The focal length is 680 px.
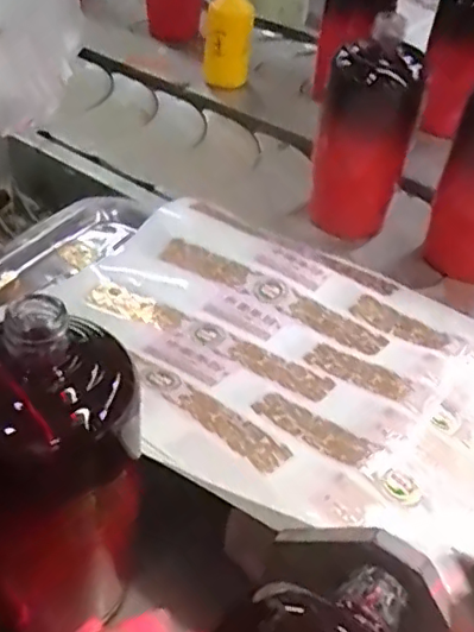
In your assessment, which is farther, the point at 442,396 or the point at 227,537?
the point at 442,396

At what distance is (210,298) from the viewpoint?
0.51 m

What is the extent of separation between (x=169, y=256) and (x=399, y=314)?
0.18m

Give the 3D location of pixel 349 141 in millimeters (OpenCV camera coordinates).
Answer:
(97, -150, 589)

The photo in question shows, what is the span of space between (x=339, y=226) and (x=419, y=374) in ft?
0.74

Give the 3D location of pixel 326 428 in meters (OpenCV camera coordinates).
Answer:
(0.053, 0.067, 0.412)

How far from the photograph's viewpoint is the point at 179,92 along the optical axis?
2.648 ft

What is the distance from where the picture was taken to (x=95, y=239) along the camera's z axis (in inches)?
22.05

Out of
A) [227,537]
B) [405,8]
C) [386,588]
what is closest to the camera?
[386,588]

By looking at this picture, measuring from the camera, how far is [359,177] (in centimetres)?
61.0

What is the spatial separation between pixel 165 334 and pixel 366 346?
0.14 metres

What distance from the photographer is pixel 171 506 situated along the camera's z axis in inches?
14.77

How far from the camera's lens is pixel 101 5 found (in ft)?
3.47

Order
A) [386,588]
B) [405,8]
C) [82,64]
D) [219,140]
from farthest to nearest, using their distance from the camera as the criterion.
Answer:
[405,8]
[82,64]
[219,140]
[386,588]

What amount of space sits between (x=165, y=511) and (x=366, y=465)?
0.11 metres

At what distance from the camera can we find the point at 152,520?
37.3cm

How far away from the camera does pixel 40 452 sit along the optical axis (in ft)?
0.89

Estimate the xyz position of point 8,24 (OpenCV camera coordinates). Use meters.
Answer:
(-0.158, -0.202, 0.461)

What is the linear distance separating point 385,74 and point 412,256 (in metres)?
0.16

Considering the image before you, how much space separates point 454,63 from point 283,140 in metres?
0.20

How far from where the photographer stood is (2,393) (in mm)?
273

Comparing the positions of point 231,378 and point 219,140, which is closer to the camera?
point 231,378

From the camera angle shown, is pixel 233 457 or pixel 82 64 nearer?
pixel 233 457
